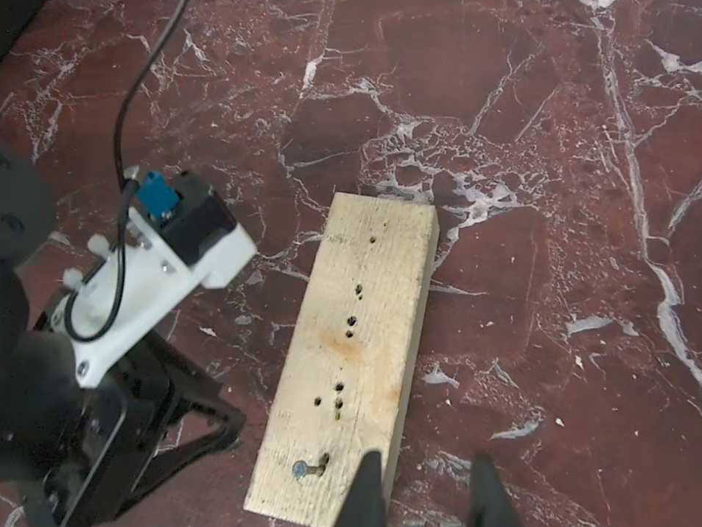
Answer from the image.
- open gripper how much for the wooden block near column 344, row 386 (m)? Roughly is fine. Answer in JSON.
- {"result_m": 0.08}
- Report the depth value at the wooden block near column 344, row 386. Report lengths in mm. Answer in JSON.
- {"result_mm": 319}
